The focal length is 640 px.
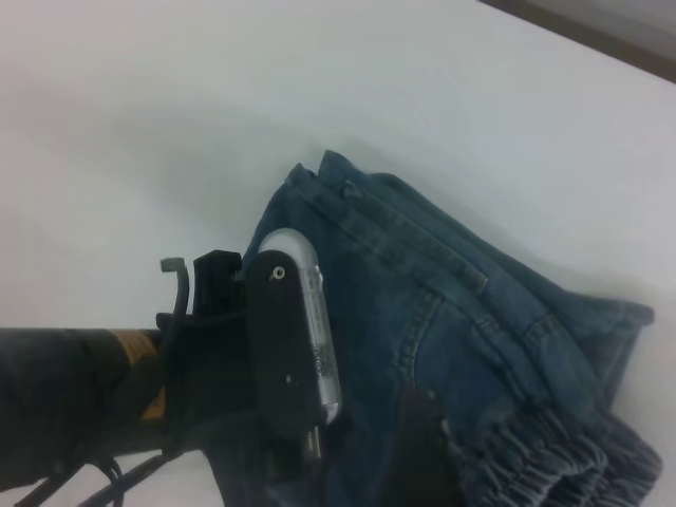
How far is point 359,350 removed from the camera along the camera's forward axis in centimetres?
42.5

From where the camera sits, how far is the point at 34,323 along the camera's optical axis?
19.83 inches

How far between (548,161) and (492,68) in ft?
0.25

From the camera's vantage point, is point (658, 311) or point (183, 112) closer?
point (658, 311)

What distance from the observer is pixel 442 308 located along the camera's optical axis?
409mm

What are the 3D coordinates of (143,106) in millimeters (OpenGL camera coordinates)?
(-148, 120, -508)

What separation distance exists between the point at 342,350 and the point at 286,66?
21.9cm

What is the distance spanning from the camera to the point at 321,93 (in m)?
0.48

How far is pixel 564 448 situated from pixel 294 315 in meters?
0.20

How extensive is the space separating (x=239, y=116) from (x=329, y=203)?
0.11 metres

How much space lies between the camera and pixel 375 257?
42.8cm

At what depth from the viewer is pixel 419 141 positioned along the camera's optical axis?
0.46m

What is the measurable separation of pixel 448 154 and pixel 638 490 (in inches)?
9.50

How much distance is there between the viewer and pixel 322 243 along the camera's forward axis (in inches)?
17.45

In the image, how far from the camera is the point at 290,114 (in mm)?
479

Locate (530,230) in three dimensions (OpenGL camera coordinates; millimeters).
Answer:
(132, 19, -428)

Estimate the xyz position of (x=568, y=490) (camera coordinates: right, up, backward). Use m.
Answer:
(0.139, -0.136, -0.382)

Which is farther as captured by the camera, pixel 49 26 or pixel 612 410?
pixel 49 26

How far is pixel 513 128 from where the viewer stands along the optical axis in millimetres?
442

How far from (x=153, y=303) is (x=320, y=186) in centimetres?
15.5
